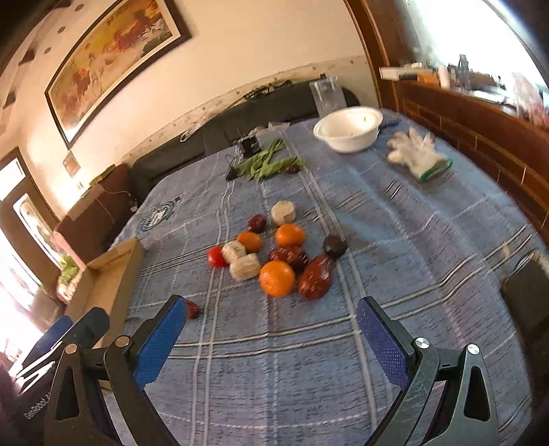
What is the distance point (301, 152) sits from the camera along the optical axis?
0.452 m

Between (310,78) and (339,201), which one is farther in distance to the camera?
(310,78)

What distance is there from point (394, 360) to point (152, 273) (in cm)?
36.5

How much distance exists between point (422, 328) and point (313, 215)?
193 mm

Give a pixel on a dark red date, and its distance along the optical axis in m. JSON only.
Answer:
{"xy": [316, 276], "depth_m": 0.184}

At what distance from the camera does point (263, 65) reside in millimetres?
1141

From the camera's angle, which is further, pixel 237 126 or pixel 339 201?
pixel 237 126

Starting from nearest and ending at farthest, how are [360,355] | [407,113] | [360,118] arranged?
[360,355] < [360,118] < [407,113]

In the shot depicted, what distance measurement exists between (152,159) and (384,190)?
1.721 meters

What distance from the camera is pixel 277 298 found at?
0.678 ft

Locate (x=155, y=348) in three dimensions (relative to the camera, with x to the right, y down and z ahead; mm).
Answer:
(-48, 47, 69)

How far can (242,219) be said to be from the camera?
1.089 feet

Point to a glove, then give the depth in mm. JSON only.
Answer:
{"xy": [417, 154], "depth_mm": 260}

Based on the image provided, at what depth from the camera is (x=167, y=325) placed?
0.083 metres

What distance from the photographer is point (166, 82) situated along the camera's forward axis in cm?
118.5

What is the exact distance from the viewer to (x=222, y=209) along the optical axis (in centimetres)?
37.2

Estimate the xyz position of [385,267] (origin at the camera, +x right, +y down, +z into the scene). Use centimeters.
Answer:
(11.2, 3.1, 18.4)

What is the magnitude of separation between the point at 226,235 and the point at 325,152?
10.50 inches

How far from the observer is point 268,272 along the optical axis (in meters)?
0.199
